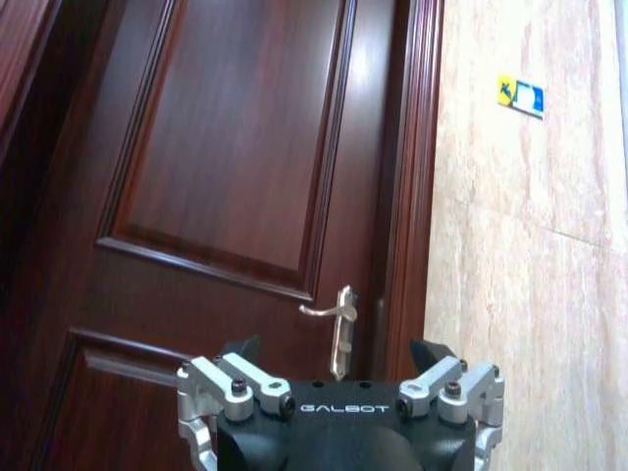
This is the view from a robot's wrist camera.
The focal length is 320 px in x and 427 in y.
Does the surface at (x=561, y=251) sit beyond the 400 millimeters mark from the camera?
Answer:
yes
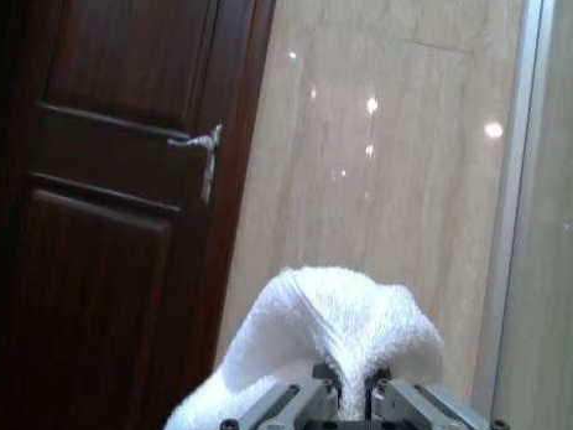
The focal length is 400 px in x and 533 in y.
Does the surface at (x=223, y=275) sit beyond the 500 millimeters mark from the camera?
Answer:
yes
